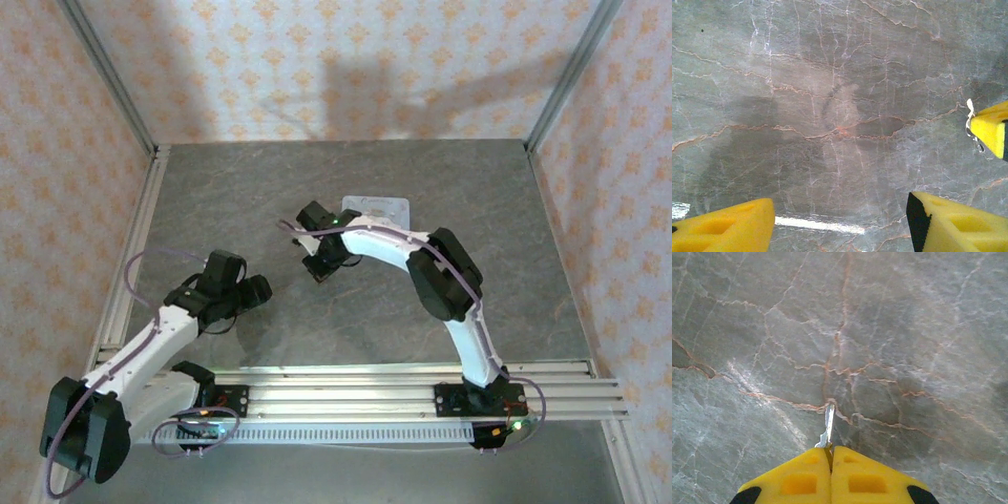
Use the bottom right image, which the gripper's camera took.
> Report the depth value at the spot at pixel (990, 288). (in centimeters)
8.4 cm.
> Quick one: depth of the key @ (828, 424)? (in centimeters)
10.3 cm.
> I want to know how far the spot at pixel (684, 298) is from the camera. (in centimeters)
10.0 cm.
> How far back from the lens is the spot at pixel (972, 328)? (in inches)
3.4 in.
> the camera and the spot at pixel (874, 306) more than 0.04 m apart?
Yes.
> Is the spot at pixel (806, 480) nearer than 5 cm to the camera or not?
No.
